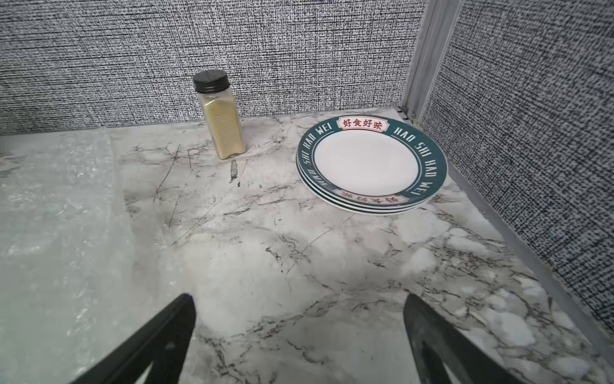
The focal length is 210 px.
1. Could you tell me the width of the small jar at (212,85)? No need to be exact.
4 centimeters.
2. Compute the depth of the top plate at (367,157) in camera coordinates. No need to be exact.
31 centimeters.
